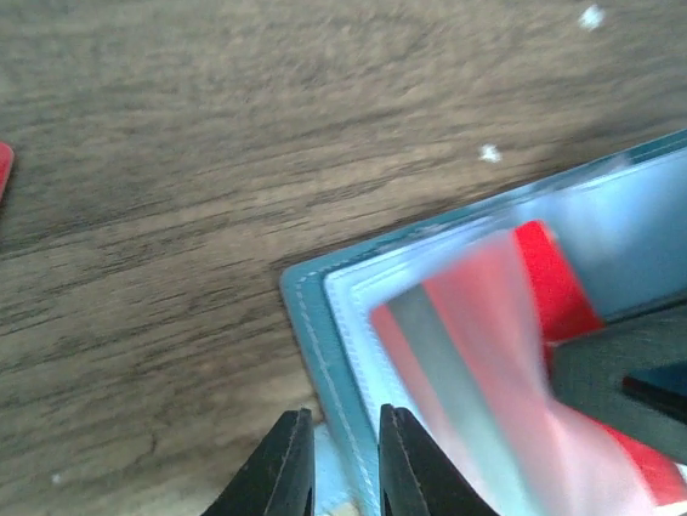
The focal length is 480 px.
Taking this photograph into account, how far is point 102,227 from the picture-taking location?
0.116m

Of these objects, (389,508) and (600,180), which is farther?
(600,180)

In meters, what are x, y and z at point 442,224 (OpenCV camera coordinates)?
(0.028, -0.010, 0.134)

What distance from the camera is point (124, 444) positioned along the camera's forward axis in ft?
0.370

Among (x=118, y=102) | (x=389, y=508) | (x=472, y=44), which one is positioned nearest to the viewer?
(x=389, y=508)

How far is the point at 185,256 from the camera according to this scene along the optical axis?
0.120 meters

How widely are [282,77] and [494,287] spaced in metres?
0.080

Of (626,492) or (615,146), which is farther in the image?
(615,146)

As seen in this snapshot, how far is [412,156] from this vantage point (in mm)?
138

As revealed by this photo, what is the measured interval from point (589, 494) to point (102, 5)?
0.585 feet

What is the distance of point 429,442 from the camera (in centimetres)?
7.5

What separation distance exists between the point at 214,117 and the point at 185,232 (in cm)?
3.1

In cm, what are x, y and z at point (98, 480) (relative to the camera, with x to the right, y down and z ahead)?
(-5.8, 5.3, 11.1)

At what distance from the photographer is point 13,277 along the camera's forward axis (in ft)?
0.362

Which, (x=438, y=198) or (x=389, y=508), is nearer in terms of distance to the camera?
(x=389, y=508)

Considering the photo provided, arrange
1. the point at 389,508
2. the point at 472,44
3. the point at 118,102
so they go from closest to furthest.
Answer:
1. the point at 389,508
2. the point at 118,102
3. the point at 472,44

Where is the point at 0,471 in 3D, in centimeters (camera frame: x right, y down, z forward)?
(-7.8, 4.8, 10.6)

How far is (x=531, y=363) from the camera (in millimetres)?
123

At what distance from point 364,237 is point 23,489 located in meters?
0.102

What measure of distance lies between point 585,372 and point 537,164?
65 mm

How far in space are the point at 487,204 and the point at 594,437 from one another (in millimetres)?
69

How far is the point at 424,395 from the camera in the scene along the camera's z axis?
12.3 centimetres

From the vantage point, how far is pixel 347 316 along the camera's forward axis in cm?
12.4
